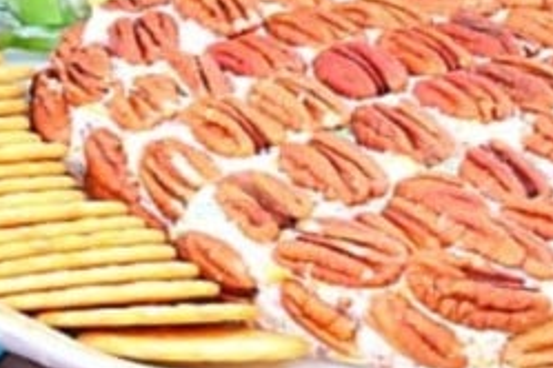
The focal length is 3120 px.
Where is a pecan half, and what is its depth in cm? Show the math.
Location: (476, 293)
Edges: (407, 271), (549, 313)
Size in pixels = sqrt((549 - 407)^2 + (313 - 271)^2) = 148 px
Actual size: about 3.7 cm
Distance = focal length * actual size / size in pixels = 3120 * 3.7 / 148 = 78.0 cm
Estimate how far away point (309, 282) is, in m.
0.791
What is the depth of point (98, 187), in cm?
83.5
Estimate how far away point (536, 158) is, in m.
0.815
